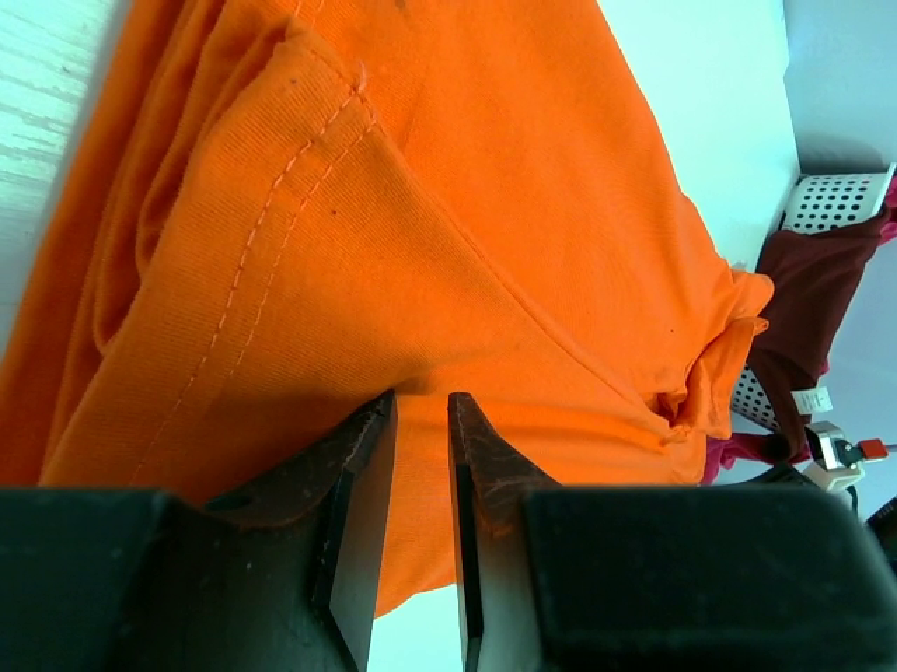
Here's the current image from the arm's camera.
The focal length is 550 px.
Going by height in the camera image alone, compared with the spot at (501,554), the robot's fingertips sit higher.
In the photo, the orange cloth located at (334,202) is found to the left of the gripper.
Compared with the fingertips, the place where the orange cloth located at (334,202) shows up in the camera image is higher.
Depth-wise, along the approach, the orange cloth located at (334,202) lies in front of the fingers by 1 centimetre.
